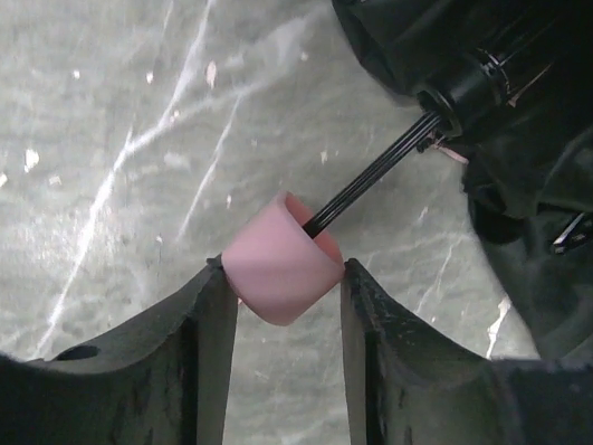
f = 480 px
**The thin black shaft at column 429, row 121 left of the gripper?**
No.

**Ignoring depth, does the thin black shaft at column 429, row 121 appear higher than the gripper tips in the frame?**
Yes.

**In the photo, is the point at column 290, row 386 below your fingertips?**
Yes.

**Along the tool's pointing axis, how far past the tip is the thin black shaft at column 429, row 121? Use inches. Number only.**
0.8

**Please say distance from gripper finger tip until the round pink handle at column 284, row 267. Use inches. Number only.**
0.7

